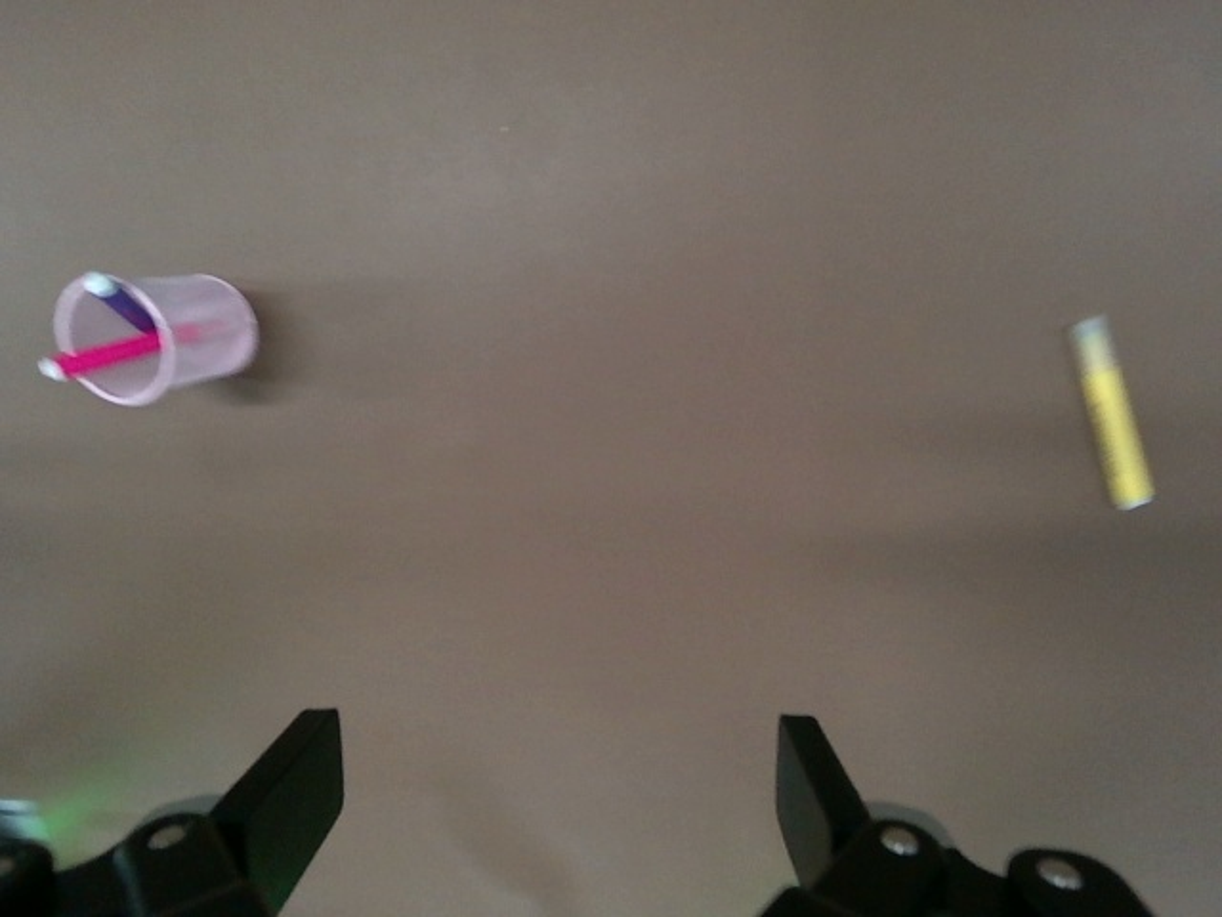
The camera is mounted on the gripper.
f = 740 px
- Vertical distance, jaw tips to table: 40.1cm.
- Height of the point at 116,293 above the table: 9.5cm.
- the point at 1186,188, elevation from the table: 0.0cm.
